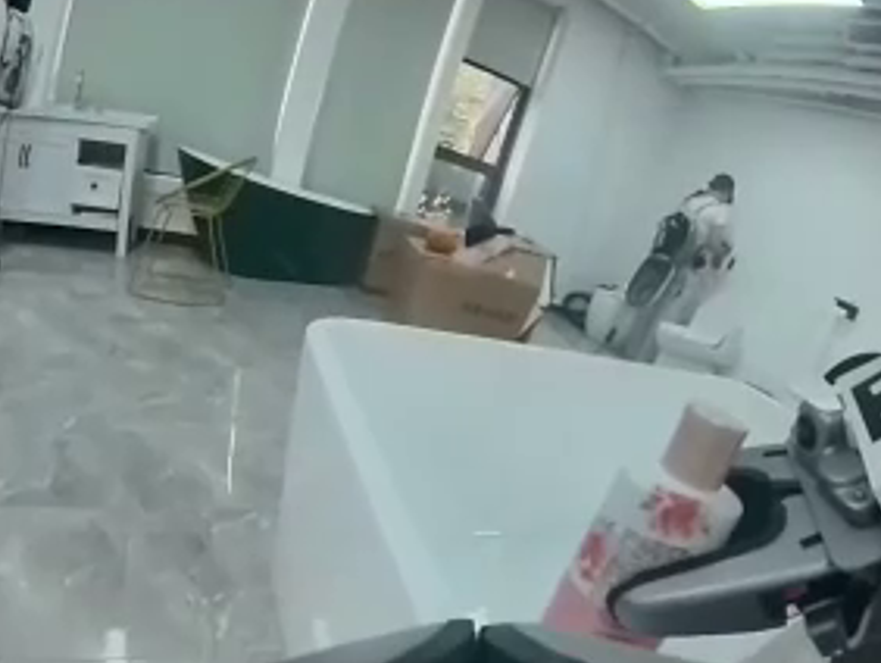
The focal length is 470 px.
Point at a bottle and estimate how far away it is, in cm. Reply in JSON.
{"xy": [673, 508], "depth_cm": 19.7}
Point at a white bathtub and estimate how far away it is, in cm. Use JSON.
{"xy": [451, 464], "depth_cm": 101.8}
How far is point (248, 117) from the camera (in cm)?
278.4
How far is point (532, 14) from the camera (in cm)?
317.6
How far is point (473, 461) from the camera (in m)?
1.039
